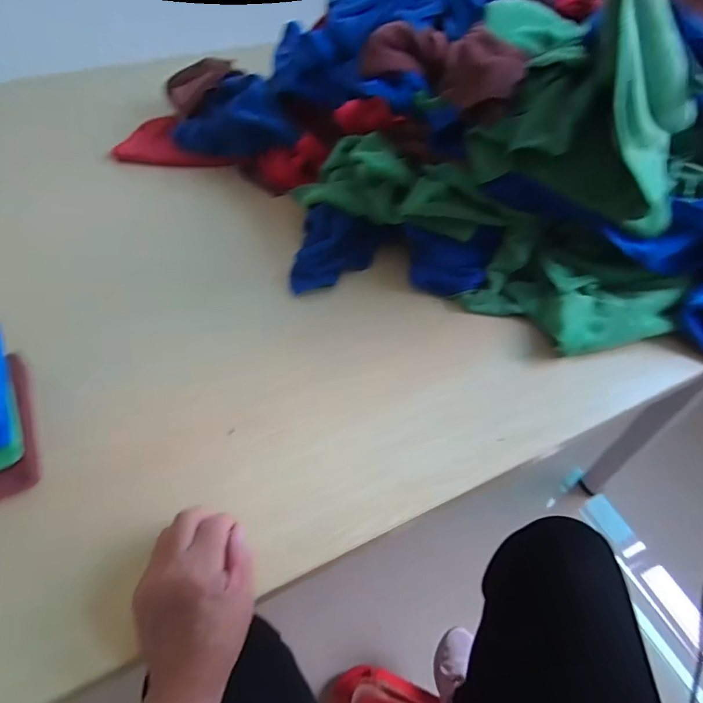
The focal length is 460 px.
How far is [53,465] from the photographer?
0.555 metres

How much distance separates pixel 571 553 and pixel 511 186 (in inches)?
17.85

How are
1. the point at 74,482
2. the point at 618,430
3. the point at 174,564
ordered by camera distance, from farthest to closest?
the point at 618,430, the point at 74,482, the point at 174,564

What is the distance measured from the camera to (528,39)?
66.2 centimetres

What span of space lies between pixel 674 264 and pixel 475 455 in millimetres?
344

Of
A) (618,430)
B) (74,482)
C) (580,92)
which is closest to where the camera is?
(580,92)

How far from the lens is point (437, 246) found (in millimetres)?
588

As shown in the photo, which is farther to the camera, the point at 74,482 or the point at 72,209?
the point at 72,209

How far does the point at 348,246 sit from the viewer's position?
62.0cm

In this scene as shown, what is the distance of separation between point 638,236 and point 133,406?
0.683 metres

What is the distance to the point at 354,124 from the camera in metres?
0.611

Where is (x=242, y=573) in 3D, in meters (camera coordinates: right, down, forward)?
(-0.083, 0.170, 0.348)

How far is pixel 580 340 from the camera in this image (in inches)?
20.17

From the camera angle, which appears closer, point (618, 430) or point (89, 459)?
point (89, 459)

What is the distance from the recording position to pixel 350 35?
26.24 inches

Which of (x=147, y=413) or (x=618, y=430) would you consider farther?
(x=618, y=430)

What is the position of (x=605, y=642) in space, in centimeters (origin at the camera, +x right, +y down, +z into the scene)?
(28.3, 32.4, 50.8)

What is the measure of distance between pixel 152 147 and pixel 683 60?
77.6 cm

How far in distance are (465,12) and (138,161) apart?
58.9 centimetres

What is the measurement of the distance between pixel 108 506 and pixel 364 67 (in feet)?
2.248

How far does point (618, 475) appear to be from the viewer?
1135 mm

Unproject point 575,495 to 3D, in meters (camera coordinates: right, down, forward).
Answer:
(0.616, 0.397, 1.256)

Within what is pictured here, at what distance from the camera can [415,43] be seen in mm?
633
